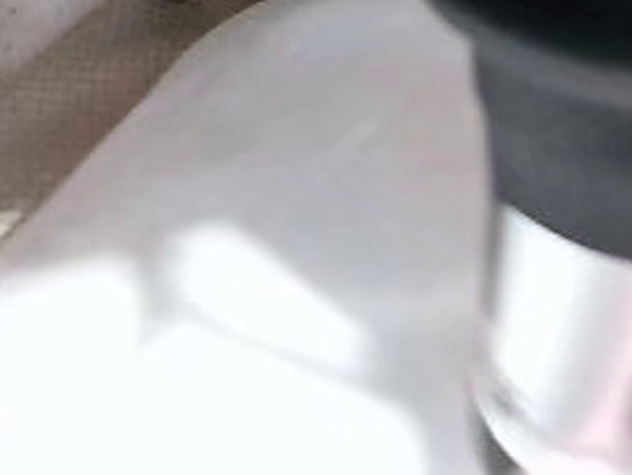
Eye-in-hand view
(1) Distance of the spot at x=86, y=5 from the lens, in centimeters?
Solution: Estimated at 18 centimeters.
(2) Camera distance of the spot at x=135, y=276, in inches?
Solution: The spot at x=135, y=276 sits about 6 inches away.
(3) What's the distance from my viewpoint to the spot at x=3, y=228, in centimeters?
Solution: Somewhere near 16 centimeters.
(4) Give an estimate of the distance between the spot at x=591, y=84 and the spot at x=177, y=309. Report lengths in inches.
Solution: Around 4 inches.
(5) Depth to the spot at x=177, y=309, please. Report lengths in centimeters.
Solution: Looks like 16 centimeters.
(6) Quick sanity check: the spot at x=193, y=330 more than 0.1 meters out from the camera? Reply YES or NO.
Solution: YES
